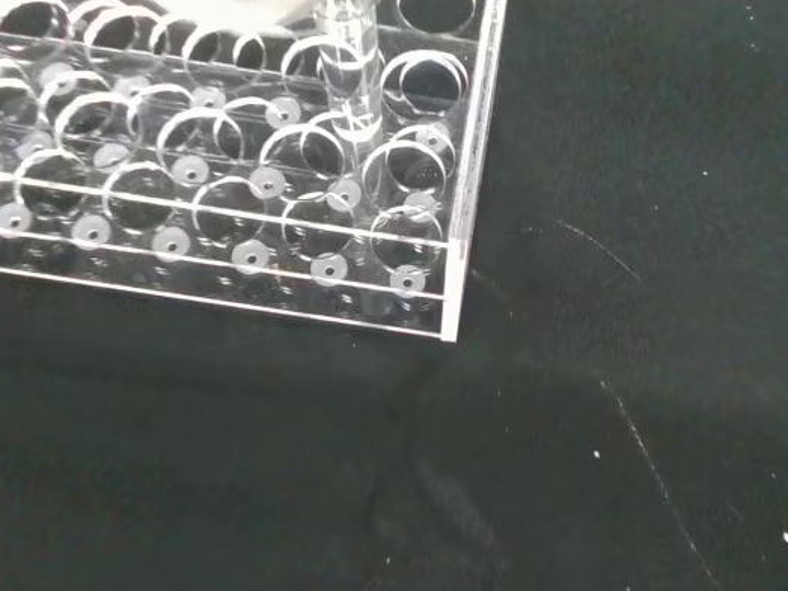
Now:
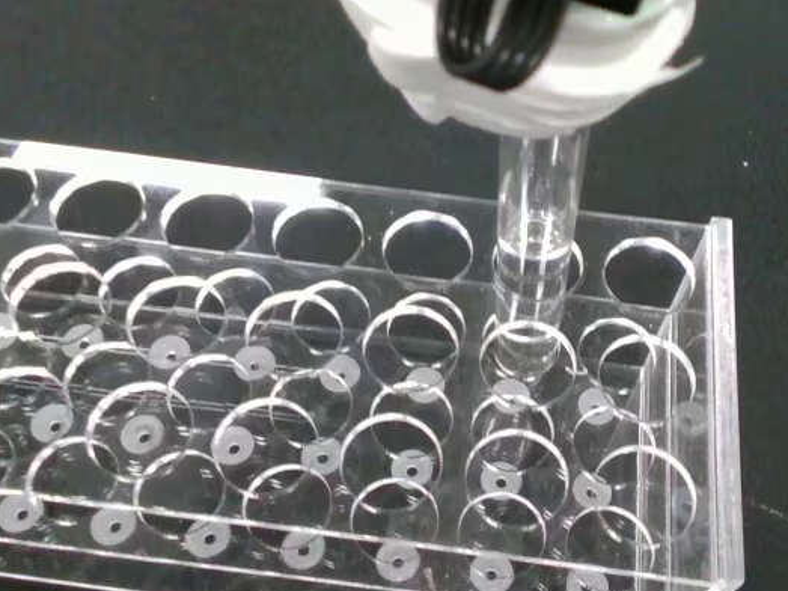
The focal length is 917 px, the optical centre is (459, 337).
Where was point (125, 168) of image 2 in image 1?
out of view
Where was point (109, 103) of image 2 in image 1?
out of view
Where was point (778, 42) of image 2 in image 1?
out of view
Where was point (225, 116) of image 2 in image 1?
out of view
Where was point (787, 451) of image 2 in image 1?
[597, 182]
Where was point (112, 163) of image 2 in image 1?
out of view
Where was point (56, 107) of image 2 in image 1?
out of view
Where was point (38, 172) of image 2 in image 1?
out of view
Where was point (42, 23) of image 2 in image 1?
out of view
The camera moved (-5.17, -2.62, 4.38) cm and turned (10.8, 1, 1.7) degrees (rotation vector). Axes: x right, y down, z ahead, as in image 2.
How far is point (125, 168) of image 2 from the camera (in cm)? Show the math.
Match in image 1: out of view, so can't triangulate
Depth by eye ~ 20.6 cm
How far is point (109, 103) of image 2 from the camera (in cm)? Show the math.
Match in image 1: out of view, so can't triangulate
Depth by eye ~ 30.2 cm
